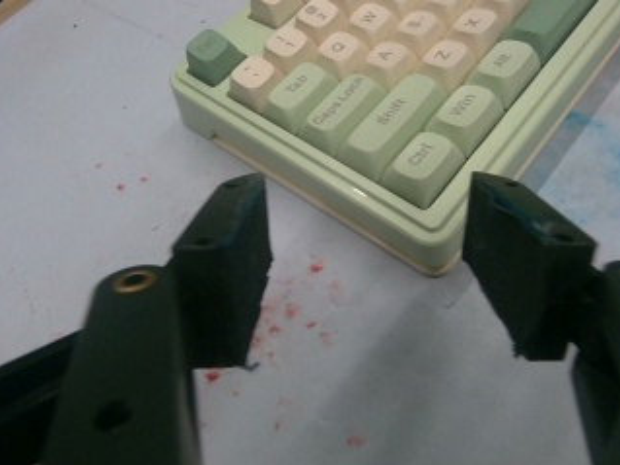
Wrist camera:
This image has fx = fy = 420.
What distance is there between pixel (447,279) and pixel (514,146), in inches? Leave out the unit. 1.9
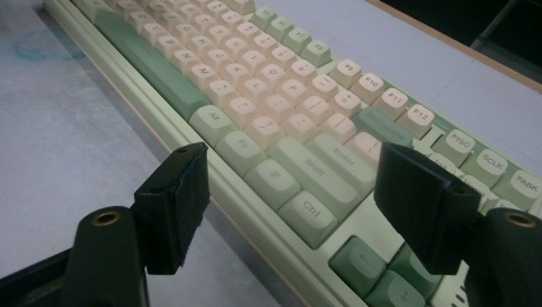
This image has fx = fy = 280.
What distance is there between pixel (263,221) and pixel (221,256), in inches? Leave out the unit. 1.1
